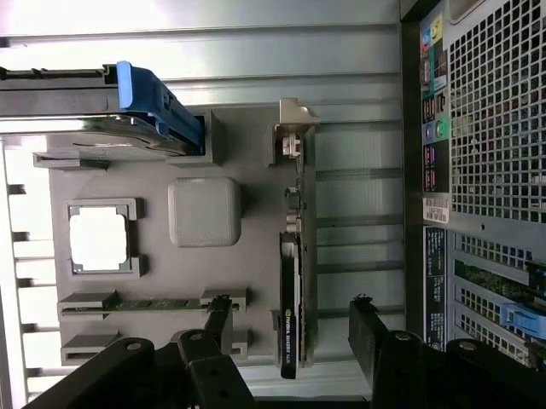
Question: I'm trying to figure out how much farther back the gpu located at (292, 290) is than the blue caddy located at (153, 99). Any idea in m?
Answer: approximately 0.078 meters

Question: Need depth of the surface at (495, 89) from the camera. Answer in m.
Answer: approximately 0.180 meters

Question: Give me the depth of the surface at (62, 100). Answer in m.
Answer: approximately 0.123 meters

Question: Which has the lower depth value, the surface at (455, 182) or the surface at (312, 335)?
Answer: the surface at (455, 182)

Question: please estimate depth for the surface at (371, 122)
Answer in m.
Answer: approximately 0.278 meters

